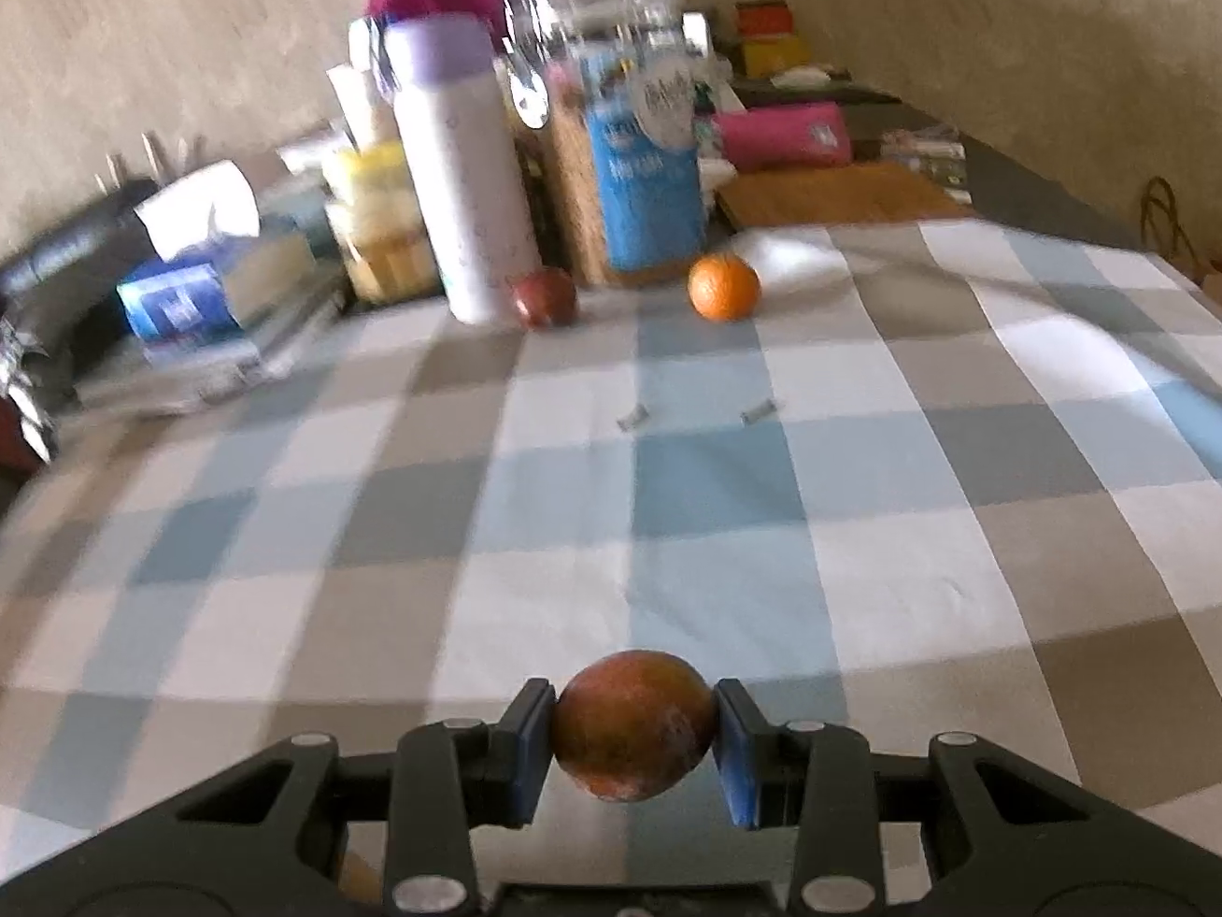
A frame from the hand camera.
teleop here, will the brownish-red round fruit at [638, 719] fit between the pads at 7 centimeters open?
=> yes
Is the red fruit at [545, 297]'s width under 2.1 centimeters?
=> no
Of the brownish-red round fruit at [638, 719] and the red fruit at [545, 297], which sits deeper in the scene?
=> the red fruit
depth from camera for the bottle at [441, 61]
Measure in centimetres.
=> 31.5 centimeters
